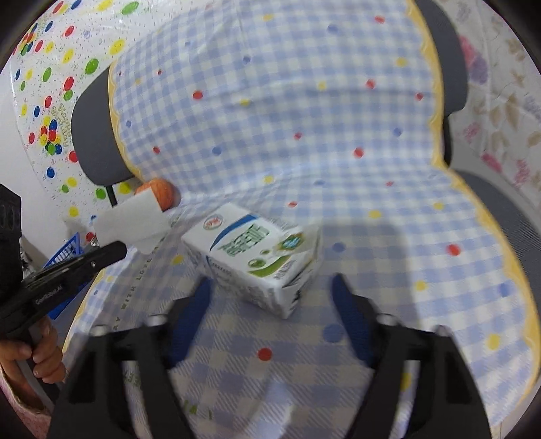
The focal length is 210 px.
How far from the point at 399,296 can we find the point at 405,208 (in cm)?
11.7

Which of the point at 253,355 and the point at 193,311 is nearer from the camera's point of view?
the point at 193,311

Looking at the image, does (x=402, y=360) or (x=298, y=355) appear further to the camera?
(x=298, y=355)

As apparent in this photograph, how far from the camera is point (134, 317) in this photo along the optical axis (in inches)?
6.72

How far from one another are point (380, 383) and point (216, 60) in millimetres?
354

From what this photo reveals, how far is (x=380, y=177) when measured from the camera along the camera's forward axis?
0.262 metres

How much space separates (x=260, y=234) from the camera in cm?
16.9

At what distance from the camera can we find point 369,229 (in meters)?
0.194

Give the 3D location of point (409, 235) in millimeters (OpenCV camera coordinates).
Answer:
(139, 8, 174)

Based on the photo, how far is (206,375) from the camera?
0.385 feet

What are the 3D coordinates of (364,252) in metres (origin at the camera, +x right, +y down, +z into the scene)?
(0.086, 0.022, 0.175)

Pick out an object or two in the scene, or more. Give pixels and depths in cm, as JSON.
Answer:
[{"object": "carton", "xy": [257, 257], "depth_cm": 14.6}]

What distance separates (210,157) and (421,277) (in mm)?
326

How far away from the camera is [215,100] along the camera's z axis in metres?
0.255

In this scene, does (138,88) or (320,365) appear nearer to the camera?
(320,365)

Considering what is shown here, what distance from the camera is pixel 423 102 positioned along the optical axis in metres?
0.206

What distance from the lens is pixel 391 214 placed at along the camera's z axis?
0.203 meters

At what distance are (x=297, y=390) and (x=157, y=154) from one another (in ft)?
1.277
